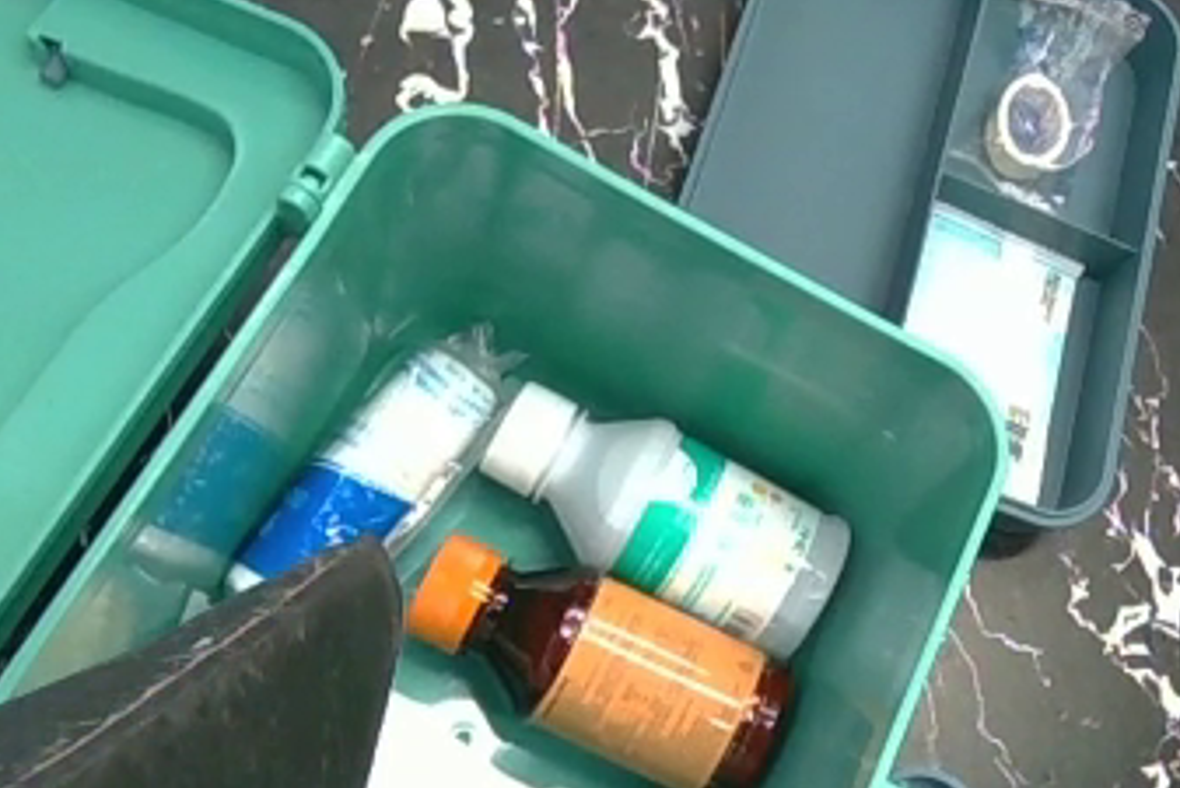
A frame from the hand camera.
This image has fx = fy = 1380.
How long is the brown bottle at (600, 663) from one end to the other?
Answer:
10.0 cm
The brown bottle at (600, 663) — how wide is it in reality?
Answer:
3.9 cm
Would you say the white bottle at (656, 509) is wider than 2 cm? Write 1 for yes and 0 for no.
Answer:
1
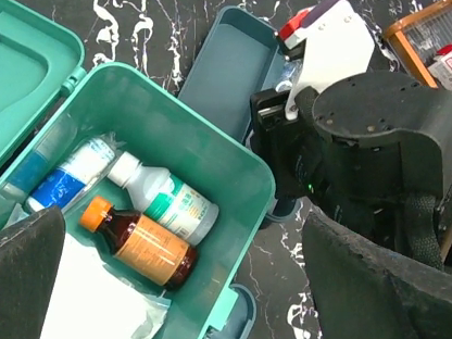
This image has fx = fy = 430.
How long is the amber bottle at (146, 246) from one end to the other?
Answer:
9.9 cm
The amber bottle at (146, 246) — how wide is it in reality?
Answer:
3.9 cm
